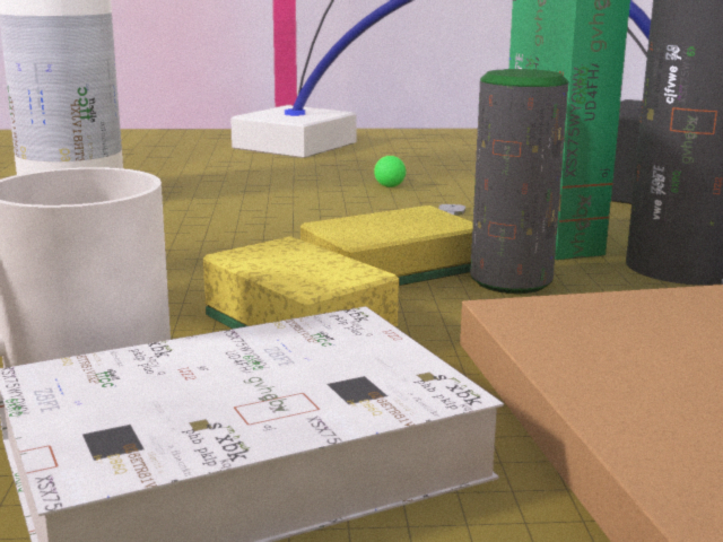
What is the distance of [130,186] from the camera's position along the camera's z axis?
0.470 m

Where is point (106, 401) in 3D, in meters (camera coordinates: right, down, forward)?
(-0.099, 0.051, 0.362)

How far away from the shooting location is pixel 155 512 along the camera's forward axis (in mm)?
309

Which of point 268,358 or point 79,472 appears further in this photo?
point 268,358

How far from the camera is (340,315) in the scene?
452mm

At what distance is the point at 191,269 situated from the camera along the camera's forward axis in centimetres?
62.4

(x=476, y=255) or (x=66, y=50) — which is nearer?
(x=476, y=255)

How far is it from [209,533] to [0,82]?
8.456 ft

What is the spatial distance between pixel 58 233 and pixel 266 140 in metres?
0.604

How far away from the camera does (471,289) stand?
1.936 feet

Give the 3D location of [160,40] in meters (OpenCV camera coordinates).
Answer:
(-0.609, -0.701, 2.820)

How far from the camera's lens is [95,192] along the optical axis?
47.6cm

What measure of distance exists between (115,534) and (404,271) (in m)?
0.320

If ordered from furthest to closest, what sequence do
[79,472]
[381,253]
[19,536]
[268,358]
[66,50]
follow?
1. [66,50]
2. [381,253]
3. [268,358]
4. [19,536]
5. [79,472]

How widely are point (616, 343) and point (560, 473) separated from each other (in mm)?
91

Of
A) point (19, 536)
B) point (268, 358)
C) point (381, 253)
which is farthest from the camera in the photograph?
point (381, 253)

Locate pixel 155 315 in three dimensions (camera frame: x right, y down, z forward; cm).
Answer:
(-9.8, 2.1, 44.3)

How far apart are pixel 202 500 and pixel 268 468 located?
0.082 feet

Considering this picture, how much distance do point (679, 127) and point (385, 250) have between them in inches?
7.80

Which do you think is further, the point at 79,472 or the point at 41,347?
the point at 41,347

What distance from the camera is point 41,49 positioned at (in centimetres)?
72.8

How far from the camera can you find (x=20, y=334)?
42.3 centimetres

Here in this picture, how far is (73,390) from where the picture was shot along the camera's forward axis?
372 millimetres
